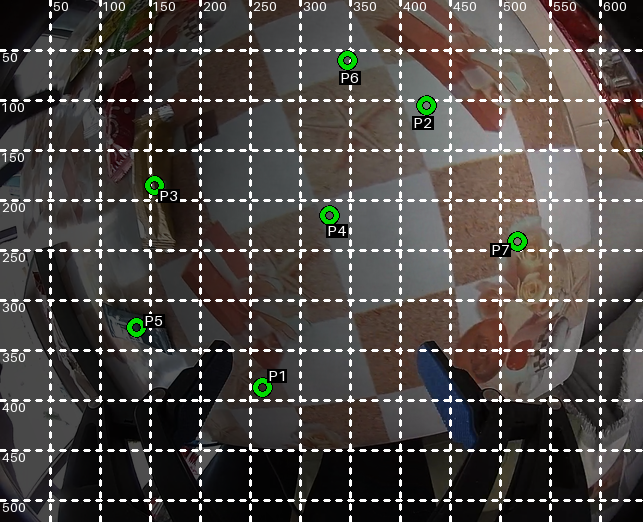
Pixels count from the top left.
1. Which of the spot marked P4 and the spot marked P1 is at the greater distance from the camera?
the spot marked P1
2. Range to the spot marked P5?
16.0 cm
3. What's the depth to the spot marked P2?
10.1 cm
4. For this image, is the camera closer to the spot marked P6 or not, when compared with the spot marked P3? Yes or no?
yes
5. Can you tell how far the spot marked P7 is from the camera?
11.1 cm
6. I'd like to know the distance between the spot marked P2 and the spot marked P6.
5.0 cm
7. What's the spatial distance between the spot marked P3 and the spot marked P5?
11.9 cm
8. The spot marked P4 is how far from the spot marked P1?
13.4 cm
